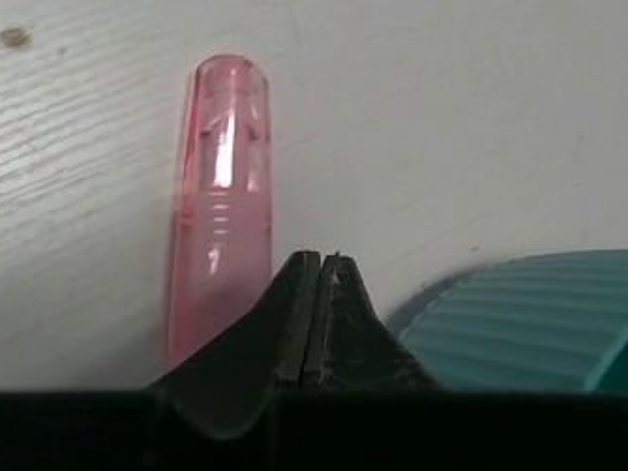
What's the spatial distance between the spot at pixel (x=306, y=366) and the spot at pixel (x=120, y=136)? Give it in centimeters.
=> Approximately 12.1 cm
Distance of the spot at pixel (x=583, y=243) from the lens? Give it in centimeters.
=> Approximately 25.8 cm
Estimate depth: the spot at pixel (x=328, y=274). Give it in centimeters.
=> Approximately 13.0 cm
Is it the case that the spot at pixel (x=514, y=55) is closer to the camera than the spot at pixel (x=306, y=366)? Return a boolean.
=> False
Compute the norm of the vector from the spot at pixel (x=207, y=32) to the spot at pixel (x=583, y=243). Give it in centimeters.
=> Approximately 15.0 cm
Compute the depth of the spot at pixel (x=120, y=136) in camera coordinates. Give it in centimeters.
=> Approximately 19.3 cm
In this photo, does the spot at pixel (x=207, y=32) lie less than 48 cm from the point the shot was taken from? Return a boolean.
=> True
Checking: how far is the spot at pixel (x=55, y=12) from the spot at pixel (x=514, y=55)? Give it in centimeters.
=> Approximately 14.8 cm
